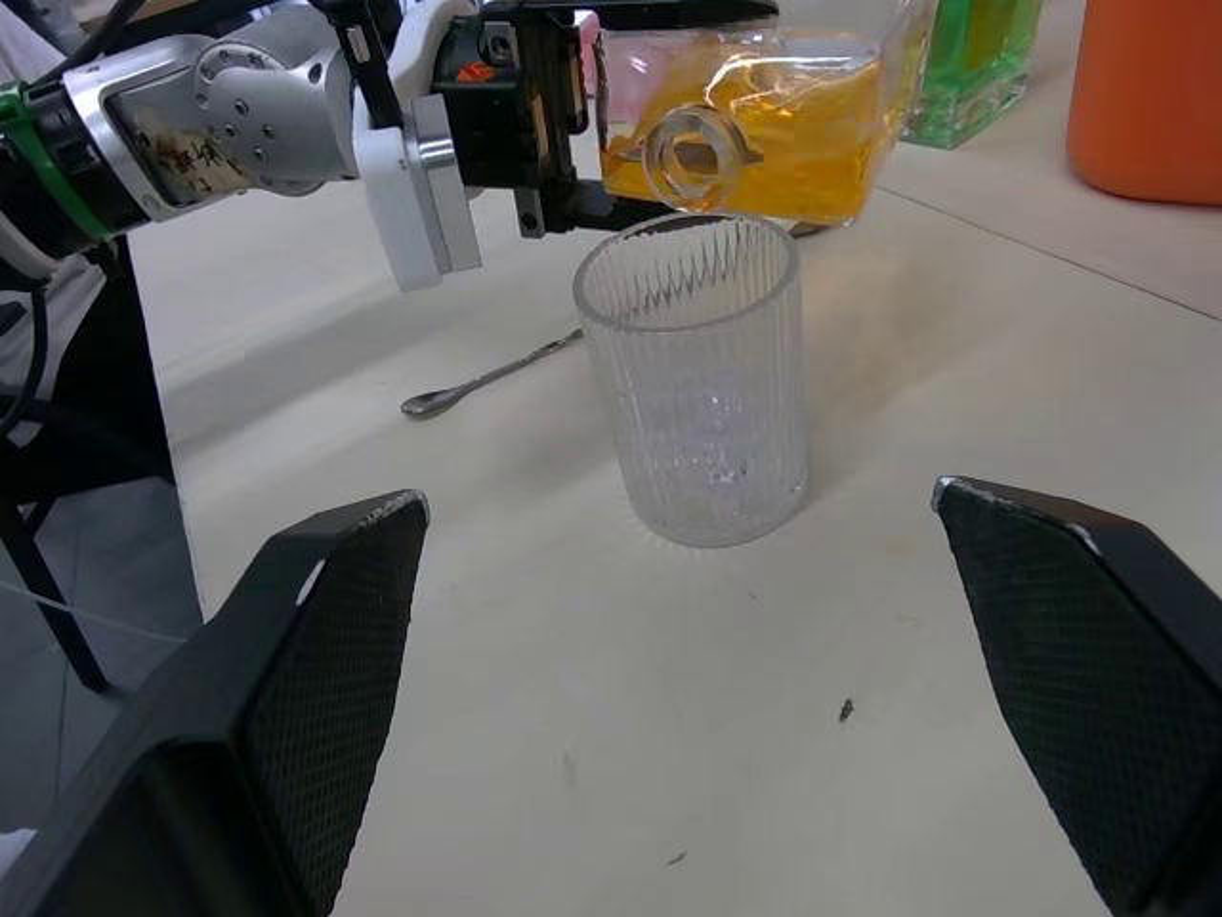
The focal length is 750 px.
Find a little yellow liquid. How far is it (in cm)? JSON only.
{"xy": [804, 104], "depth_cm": 22.0}
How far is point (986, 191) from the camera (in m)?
0.39
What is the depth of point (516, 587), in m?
0.26
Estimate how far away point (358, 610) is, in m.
0.08
